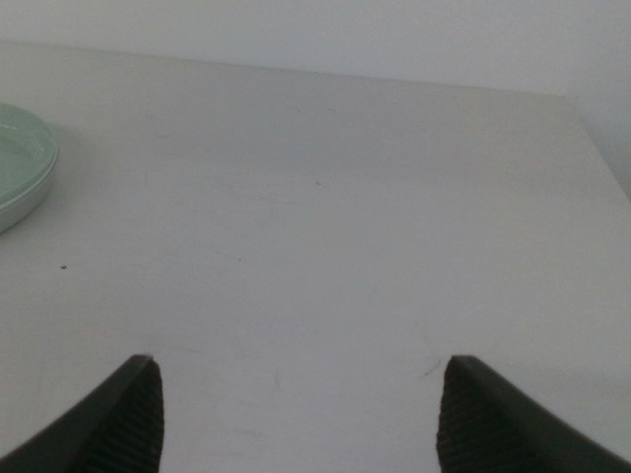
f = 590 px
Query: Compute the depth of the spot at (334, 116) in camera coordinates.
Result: About 0.526 meters
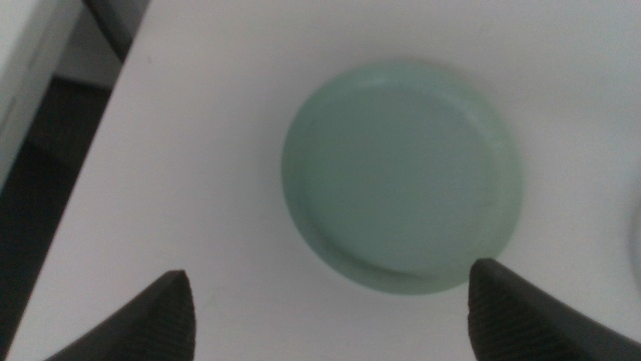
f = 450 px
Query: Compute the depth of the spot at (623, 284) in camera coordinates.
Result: About 0.341 meters
